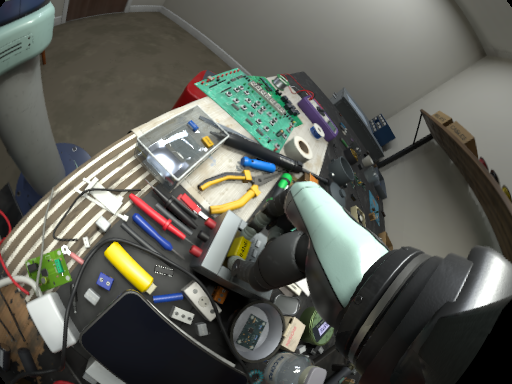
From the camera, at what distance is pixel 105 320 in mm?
91

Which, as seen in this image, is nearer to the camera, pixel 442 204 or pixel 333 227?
pixel 333 227

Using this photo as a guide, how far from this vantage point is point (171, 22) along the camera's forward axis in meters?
1.60

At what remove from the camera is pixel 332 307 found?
6.3 centimetres

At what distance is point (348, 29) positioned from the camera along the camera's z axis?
1149 mm

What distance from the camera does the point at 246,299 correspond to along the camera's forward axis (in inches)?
8.74

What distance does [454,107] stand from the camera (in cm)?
72.5

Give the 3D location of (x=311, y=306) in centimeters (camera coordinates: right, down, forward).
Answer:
(9.7, 20.1, 28.3)

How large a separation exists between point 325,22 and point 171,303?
2126mm

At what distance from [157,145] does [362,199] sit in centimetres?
68.0

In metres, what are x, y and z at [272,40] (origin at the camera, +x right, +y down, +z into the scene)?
(0.169, -1.553, 1.514)

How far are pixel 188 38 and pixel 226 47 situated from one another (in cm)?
49.8

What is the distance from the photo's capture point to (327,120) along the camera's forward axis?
611mm

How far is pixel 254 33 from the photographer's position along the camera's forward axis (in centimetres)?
152.1

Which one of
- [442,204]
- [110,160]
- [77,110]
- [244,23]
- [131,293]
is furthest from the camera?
[244,23]

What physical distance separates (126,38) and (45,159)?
1.65 m

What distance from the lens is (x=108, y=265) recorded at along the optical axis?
0.14 metres

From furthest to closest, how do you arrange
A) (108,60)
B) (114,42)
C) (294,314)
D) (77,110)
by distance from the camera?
1. (114,42)
2. (108,60)
3. (77,110)
4. (294,314)

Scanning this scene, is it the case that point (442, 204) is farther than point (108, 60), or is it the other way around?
point (108, 60)

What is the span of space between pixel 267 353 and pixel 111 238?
0.23 metres

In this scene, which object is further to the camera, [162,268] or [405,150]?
[405,150]

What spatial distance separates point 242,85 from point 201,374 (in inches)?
20.68

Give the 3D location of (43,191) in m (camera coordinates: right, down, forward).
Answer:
(-0.773, -0.002, 0.377)
